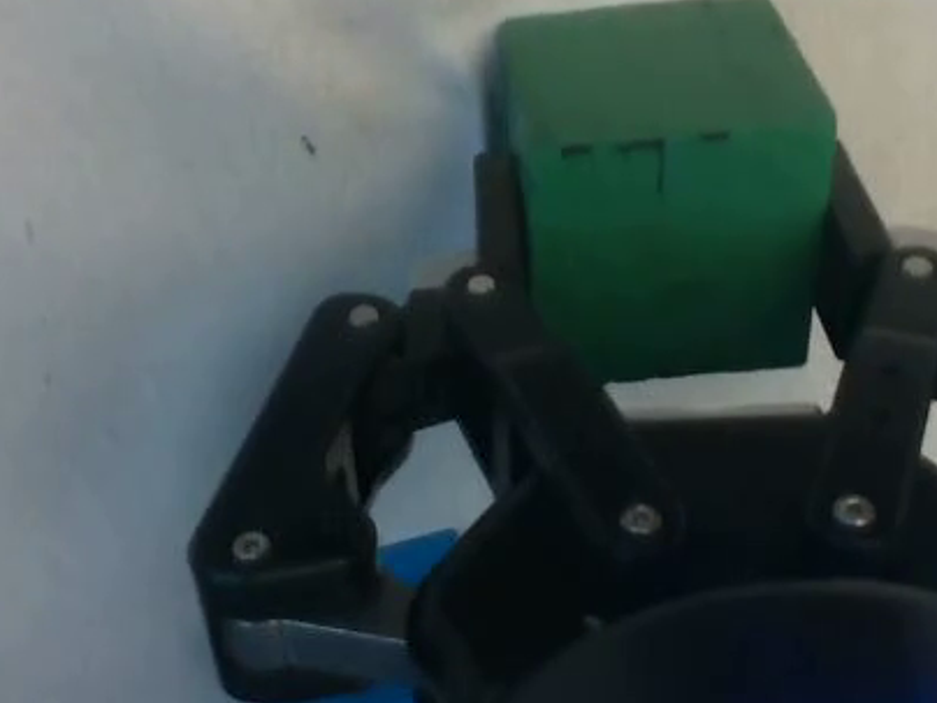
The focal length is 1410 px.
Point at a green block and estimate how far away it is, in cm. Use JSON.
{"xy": [634, 203], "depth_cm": 20.8}
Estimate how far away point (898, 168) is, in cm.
28.5
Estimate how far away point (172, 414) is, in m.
0.30
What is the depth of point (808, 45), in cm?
26.7
